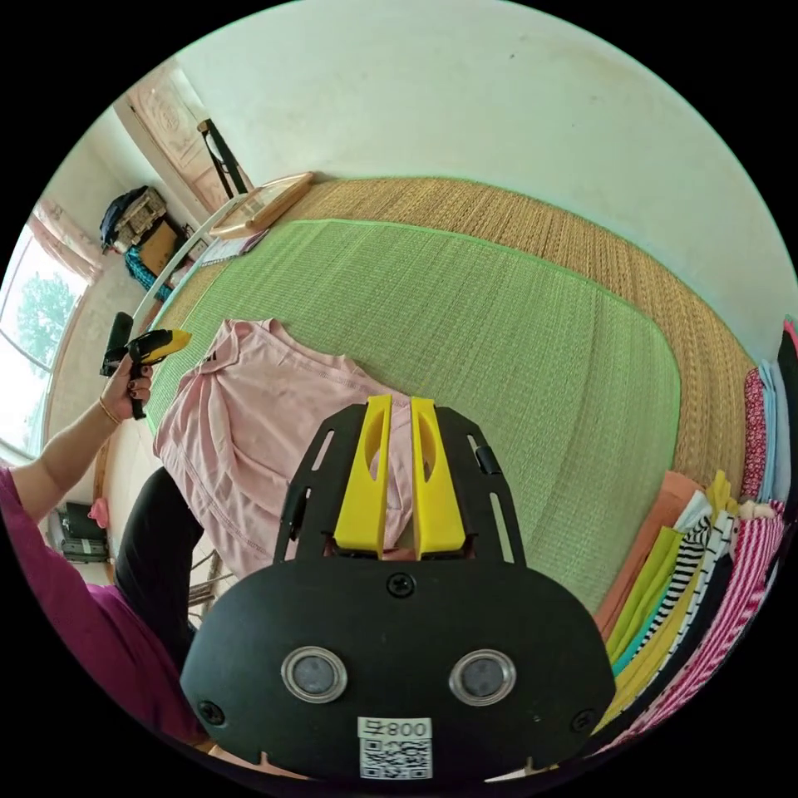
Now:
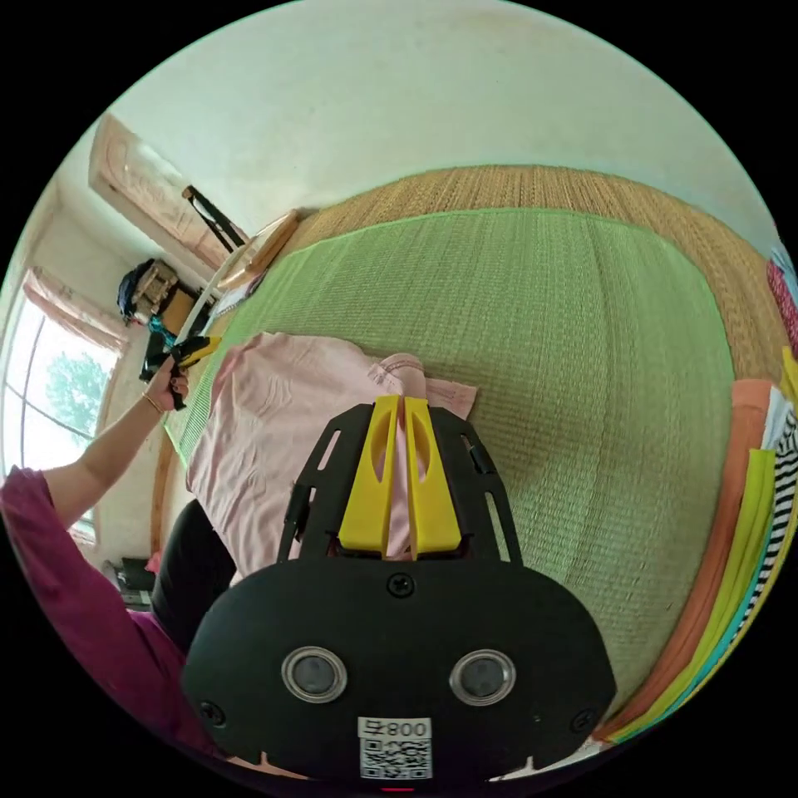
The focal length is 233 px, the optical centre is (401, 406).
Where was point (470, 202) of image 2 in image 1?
[497, 233]
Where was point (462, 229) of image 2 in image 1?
[484, 264]
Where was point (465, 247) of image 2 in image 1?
[484, 285]
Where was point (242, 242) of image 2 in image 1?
[245, 189]
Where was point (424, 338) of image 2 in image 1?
[430, 370]
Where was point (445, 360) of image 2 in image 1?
[446, 397]
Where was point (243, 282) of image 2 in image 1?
[240, 236]
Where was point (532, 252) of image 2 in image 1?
[541, 312]
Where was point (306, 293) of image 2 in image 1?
[311, 276]
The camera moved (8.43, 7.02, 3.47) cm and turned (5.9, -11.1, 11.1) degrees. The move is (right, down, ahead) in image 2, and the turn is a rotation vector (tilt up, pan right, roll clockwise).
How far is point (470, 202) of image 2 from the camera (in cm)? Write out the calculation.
Same point in image 1: (497, 233)
Lens distortion: too large to triangulate
Estimated depth ≈ 44.9 cm
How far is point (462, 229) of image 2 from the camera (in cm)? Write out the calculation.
Same point in image 1: (484, 264)
Lens distortion: too large to triangulate
Estimated depth ≈ 42.2 cm
